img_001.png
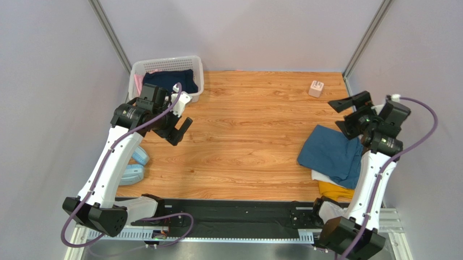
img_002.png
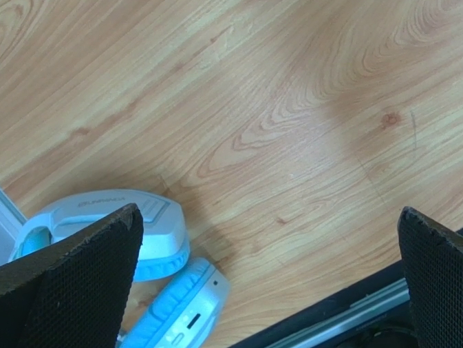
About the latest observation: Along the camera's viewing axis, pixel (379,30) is 0.332 m out.
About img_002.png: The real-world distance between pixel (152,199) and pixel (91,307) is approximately 0.275 m.
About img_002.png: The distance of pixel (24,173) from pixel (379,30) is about 0.350 m.
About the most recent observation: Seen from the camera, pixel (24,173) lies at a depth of 0.447 m.
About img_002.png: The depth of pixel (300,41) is 0.347 m.
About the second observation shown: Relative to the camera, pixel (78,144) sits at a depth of 0.424 m.
